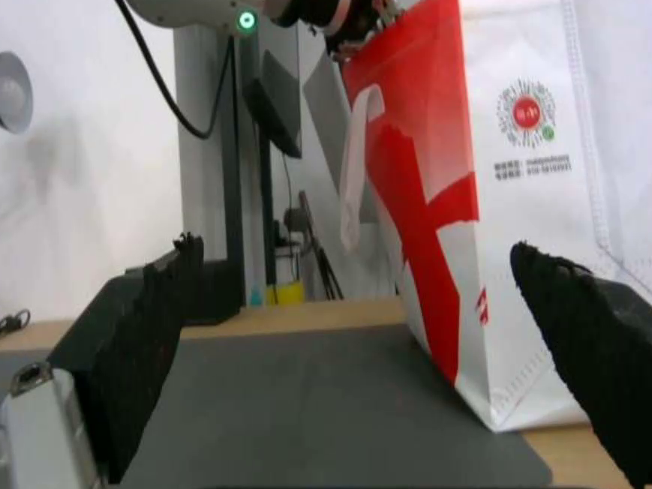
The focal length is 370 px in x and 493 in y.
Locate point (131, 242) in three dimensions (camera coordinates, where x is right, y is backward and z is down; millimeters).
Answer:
(-476, -890, -3)

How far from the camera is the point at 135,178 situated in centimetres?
88.9

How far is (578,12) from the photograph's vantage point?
30.0 cm

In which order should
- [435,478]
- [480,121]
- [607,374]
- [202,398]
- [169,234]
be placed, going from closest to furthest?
1. [607,374]
2. [435,478]
3. [480,121]
4. [202,398]
5. [169,234]

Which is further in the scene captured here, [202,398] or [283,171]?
[283,171]

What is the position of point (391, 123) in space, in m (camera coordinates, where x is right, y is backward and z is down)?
(0.063, -0.356, -0.088)

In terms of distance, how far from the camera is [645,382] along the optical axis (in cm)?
7.7

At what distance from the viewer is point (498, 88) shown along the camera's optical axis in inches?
11.70

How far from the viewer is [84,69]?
2.928 feet

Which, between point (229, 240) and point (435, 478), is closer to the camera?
point (435, 478)

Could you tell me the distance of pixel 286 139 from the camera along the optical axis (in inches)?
51.24

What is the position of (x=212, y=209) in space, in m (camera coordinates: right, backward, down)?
(-0.327, -1.054, -0.075)

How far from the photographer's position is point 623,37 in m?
0.29

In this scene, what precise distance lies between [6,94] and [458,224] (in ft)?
2.86

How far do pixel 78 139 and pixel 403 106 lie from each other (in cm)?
88.3

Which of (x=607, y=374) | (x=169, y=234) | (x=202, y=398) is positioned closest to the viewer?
(x=607, y=374)

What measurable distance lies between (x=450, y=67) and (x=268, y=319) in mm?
530

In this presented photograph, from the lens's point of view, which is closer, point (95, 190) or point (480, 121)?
point (480, 121)

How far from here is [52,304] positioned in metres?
0.90

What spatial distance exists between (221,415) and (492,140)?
311 millimetres

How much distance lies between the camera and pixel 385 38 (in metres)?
0.36

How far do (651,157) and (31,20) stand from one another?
1.21 metres

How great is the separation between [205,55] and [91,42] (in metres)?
0.28
